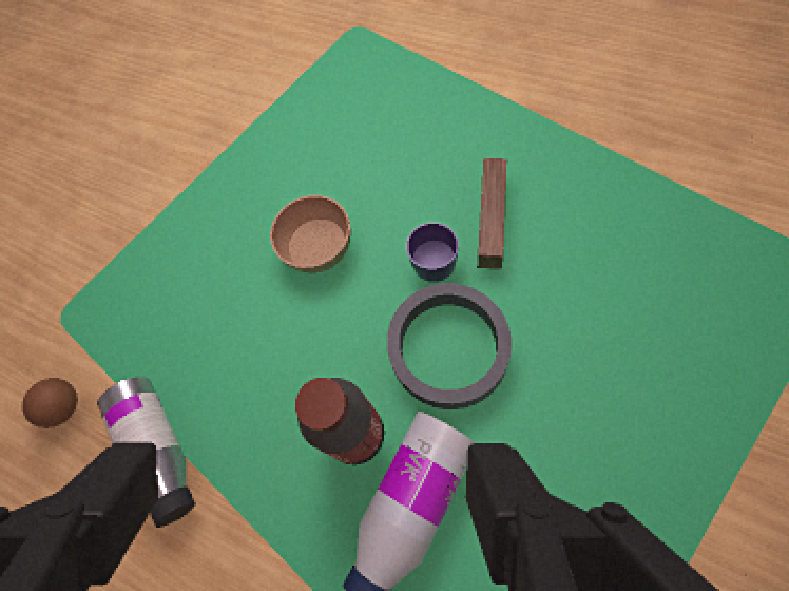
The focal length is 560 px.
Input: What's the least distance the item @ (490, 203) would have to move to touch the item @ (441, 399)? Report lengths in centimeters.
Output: Roughly 2.8 cm
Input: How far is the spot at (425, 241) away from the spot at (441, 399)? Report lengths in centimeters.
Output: Roughly 14.1 cm
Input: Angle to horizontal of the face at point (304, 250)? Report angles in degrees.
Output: Roughly 1 degree
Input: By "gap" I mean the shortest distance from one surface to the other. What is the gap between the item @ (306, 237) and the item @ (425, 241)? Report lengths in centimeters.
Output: Roughly 5.1 cm
